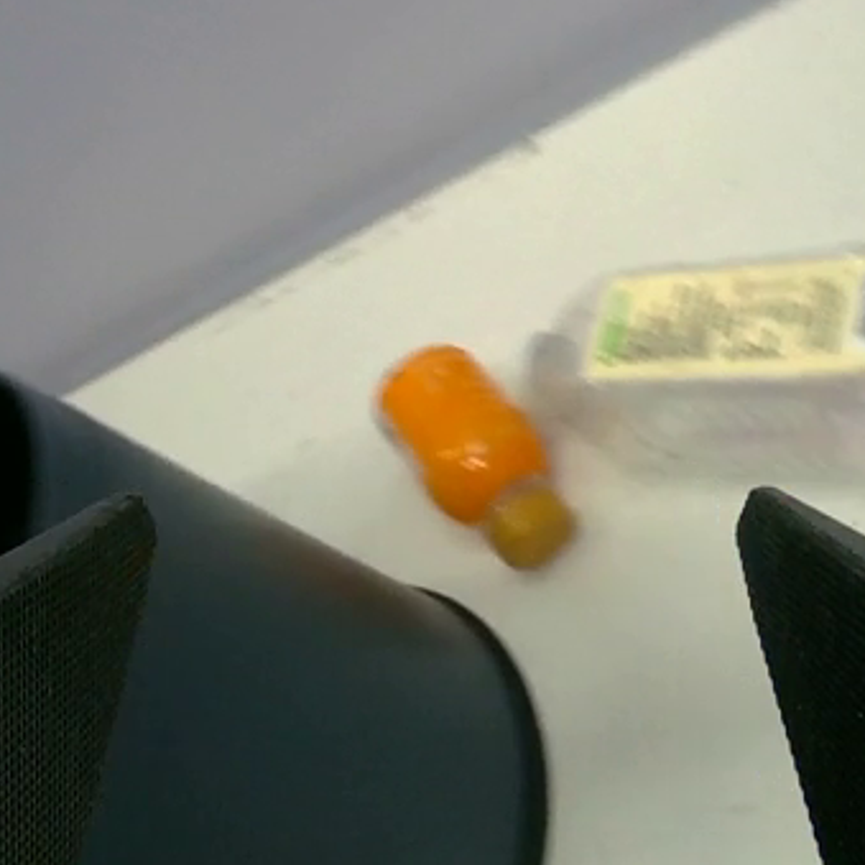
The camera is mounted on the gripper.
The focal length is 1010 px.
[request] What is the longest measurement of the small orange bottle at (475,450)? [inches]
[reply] Approximately 4.8 in.
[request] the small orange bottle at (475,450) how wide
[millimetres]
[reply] My estimate is 60 mm.
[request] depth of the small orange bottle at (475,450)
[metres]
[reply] Maybe 0.481 m.
